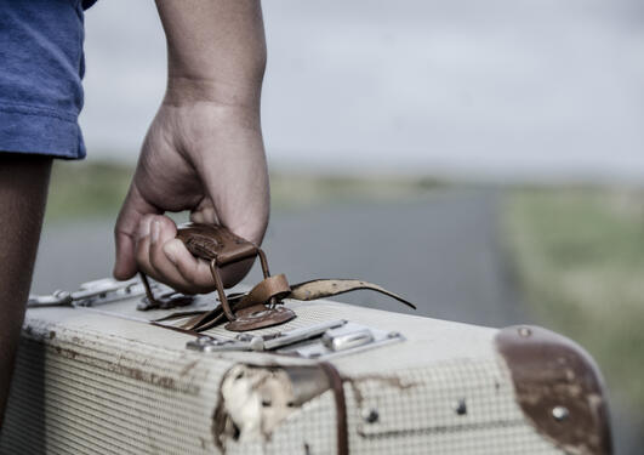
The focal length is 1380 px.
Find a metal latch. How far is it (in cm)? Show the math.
Pixel: (305, 341)
Endpoints: (186, 346), (402, 336)
Apparent size = sqrt((402 - 186)**2 + (346 - 336)**2) = 216 px
True size ~ 9.2 cm
Depth = focal length * true size / apparent size = 1380 * 9.2 / 216 = 58.8 cm
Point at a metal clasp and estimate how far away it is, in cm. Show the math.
Pixel: (90, 294)
Endpoints: (27, 303), (143, 286)
Apparent size = sqrt((143 - 27)**2 + (303 - 286)**2) = 117 px
True size ~ 6.7 cm
Depth = focal length * true size / apparent size = 1380 * 6.7 / 117 = 79.0 cm
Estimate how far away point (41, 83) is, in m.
0.59
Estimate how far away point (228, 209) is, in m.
0.67
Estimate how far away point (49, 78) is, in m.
0.59
